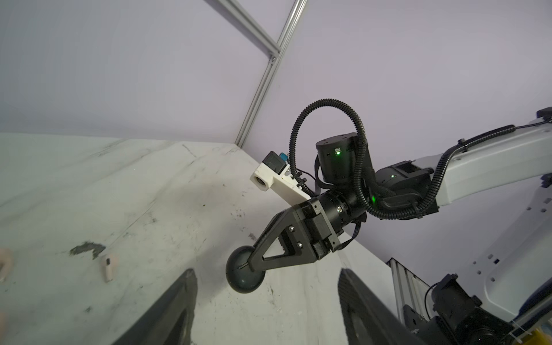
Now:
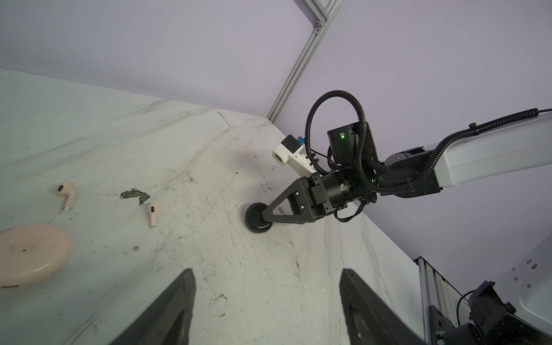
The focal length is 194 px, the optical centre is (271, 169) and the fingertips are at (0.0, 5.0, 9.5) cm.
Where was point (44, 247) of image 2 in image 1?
out of view
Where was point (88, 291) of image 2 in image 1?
out of view
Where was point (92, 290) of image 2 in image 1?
out of view
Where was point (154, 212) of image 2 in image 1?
[111, 263]
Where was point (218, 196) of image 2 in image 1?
[185, 234]
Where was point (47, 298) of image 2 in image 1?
out of view
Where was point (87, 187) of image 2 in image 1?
[28, 250]
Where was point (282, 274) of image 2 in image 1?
[256, 305]
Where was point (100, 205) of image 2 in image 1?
[44, 268]
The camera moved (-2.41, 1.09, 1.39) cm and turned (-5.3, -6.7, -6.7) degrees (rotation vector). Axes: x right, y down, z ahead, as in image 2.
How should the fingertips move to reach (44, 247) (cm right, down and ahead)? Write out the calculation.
In image 1: out of view, so can't triangulate
Depth ~ 17.3 cm
Right of the camera ~ -20.4 cm
Down from the camera ~ 6.5 cm
From the fingertips = (right, down, depth) - fingertips = (-20.4, 6.5, 17.3) - (0.0, 5.0, 9.5) = (-20.4, 1.5, 7.8) cm
Would closing now pinch that exact spot? no
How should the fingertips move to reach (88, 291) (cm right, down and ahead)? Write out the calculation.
In image 1: out of view, so can't triangulate
Depth ~ 17.1 cm
Right of the camera ~ -16.1 cm
Down from the camera ~ 10.1 cm
From the fingertips = (right, down, depth) - fingertips = (-16.1, 10.1, 17.1) - (0.0, 5.0, 9.5) = (-16.1, 5.1, 7.6) cm
Would closing now pinch that exact spot? no
